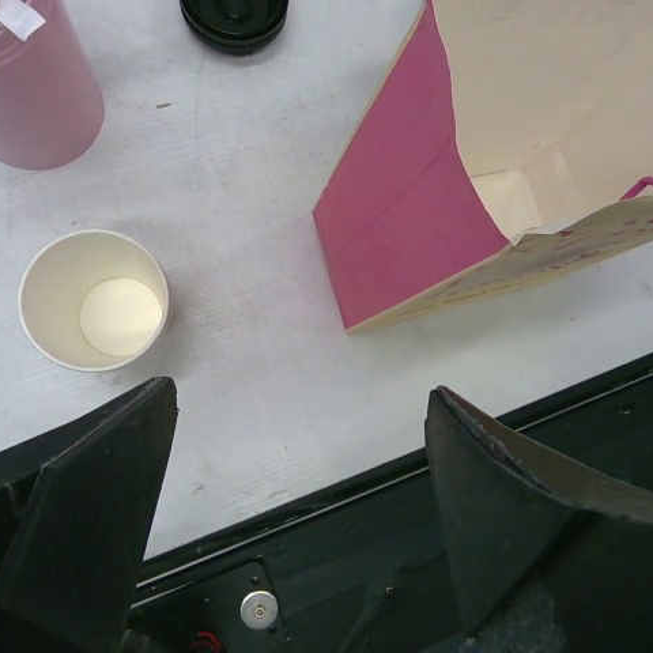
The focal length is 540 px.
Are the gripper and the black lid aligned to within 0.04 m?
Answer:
No
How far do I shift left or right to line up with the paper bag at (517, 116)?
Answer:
Close to 0.144 m right.
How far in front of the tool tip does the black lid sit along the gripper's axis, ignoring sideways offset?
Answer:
About 0.395 m along the axis.
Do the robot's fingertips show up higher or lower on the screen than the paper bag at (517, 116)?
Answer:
The robot's fingertips are lower in the image.
